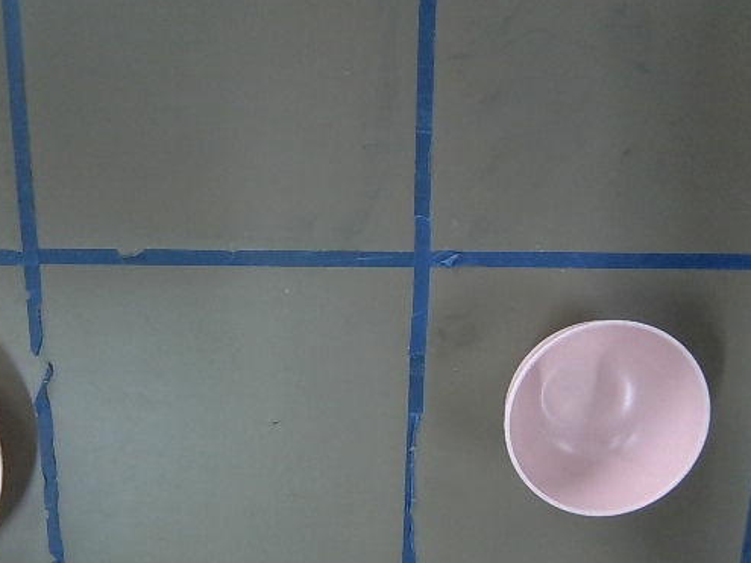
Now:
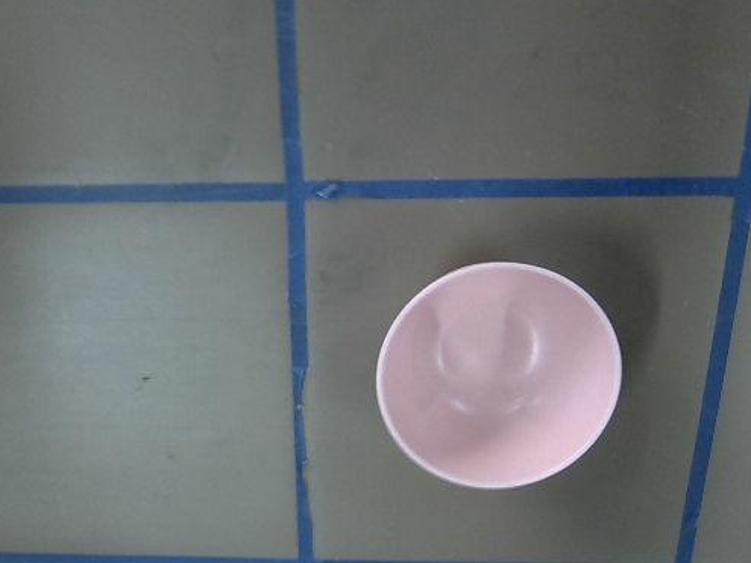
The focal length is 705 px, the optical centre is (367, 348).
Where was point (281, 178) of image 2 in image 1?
[411, 248]
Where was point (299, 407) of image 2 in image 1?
[411, 449]
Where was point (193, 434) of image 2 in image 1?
[313, 474]
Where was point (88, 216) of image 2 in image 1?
[239, 277]
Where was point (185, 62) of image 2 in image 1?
[337, 151]
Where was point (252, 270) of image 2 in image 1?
[380, 327]
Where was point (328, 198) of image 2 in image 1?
[450, 265]
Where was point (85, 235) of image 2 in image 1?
[234, 294]
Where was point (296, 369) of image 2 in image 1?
[411, 414]
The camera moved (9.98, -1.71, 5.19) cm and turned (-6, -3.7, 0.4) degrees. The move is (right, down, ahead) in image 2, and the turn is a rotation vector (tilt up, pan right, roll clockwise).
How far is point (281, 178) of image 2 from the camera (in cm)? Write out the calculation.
Match in image 1: (411, 248)
Lens distortion: small
With the camera's turn undone = (411, 248) rotated by (6, 3.7, -0.4) degrees = (457, 170)
Parallax in x = 457 - 281 = 176 px
Pixels from centre = 457 - 367 = 90 px
Depth = (focal length * move right - pixels from centre * move ahead) / parallax = (705 * 9.98 - 90 * 5.19) / 176 = (7035.9 - 467.1) / 176 = 6568.8 / 176 = 37.3 cm
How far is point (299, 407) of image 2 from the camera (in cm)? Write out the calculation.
Match in image 1: (411, 449)
Lens distortion: small
With the camera's turn undone = (411, 449) rotated by (6, 3.7, -0.4) degrees = (457, 374)
Parallax in x = 457 - 299 = 158 px
Pixels from centre = 457 - 367 = 90 px
Depth = (focal length * move right - pixels from centre * move ahead) / parallax = (705 * 9.98 - 90 * 5.19) / 158 = (7035.9 - 467.1) / 158 = 6568.8 / 158 = 41.6 cm
